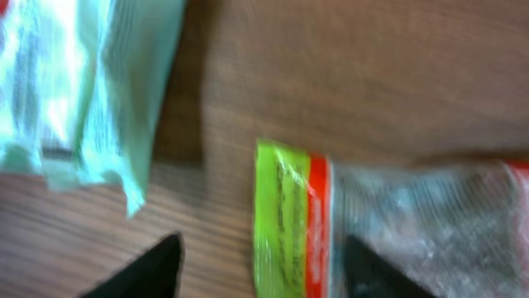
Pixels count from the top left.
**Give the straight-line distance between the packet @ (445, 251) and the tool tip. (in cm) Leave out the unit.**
7.9

